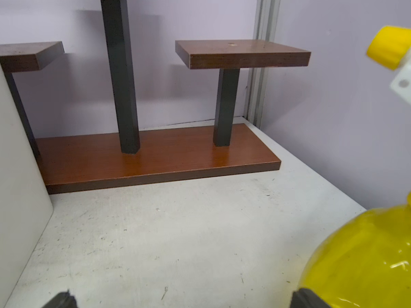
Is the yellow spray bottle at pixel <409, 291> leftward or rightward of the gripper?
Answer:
right
